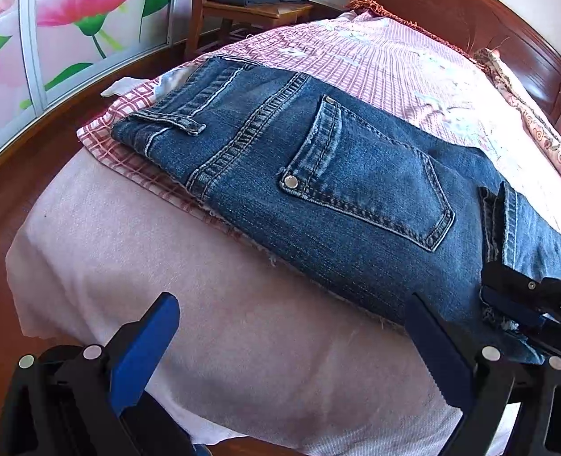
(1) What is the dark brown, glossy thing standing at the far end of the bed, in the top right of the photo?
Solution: A wooden headboard
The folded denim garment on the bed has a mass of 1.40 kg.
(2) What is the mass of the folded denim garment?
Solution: The folded denim garment has a mass of 1.40 kg.
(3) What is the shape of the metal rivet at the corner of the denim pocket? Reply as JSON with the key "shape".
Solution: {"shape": "round"}
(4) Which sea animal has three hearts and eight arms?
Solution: An octopus
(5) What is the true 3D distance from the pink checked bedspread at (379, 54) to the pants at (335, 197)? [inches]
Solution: 22.9 inches
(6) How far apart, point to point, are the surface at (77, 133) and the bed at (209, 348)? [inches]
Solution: 6.9 inches
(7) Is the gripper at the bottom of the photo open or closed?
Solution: Open
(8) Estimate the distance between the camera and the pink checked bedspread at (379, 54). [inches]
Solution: 21.0 inches
